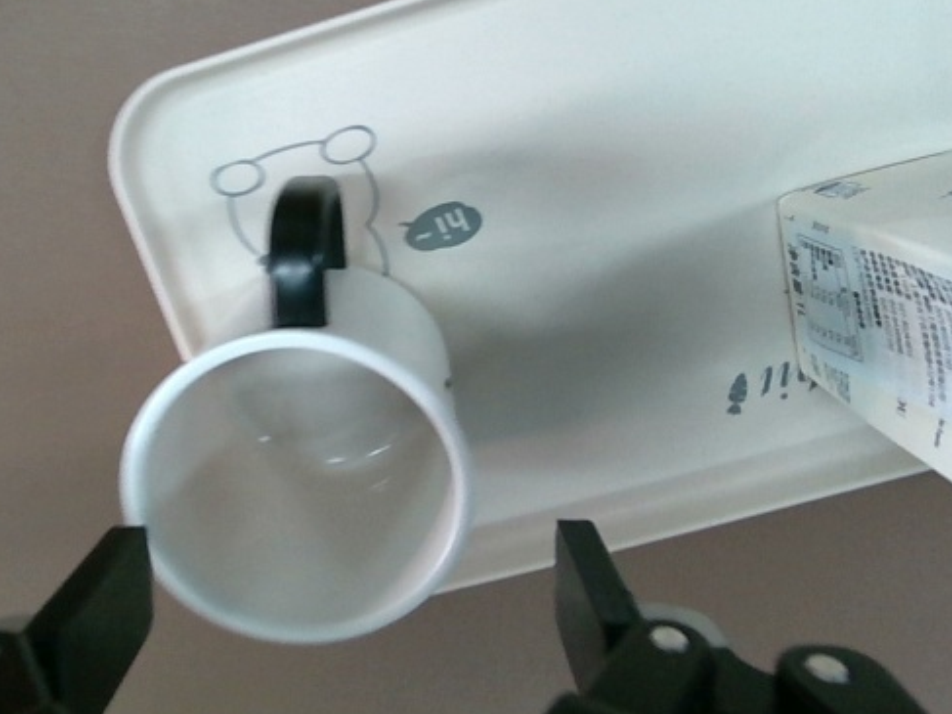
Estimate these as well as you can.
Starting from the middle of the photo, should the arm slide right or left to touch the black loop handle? Left
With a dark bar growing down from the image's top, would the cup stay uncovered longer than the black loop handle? Yes
